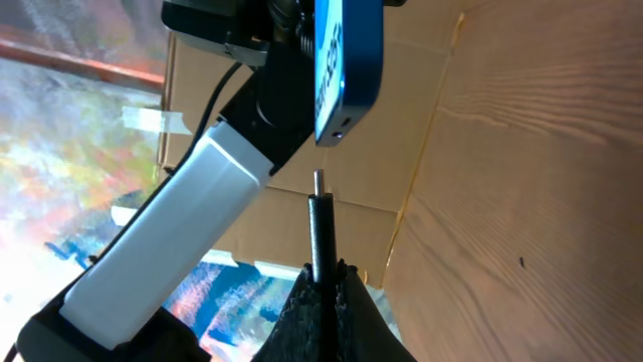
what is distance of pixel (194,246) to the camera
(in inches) The distance between the lens and pixel (194,246) is 9.0in.
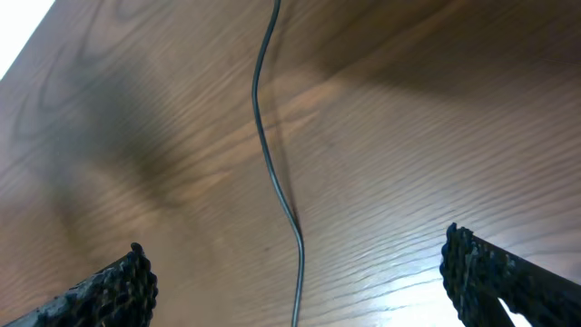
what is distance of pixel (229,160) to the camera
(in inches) The distance between the lens and pixel (229,160) is 11.8in.
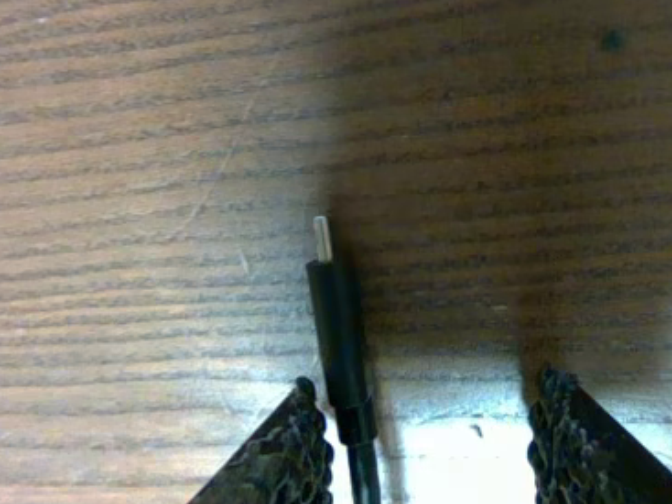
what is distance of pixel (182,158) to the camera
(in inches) The distance between the lens and pixel (182,158) is 4.1in.
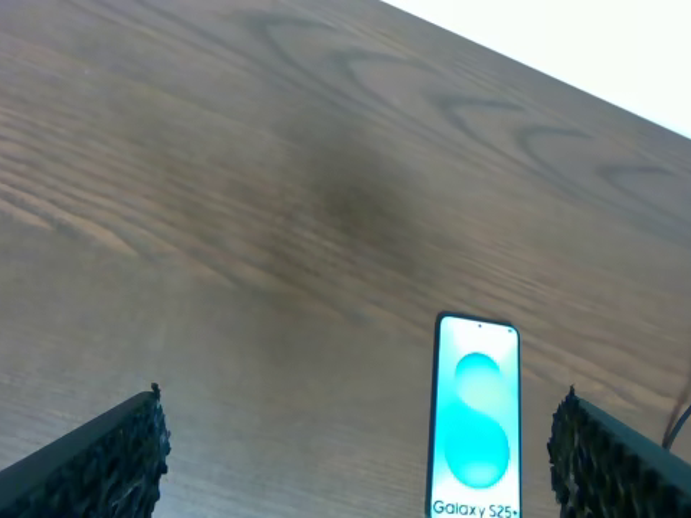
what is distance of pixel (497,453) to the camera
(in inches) The distance between the lens and pixel (497,453) is 14.0in.
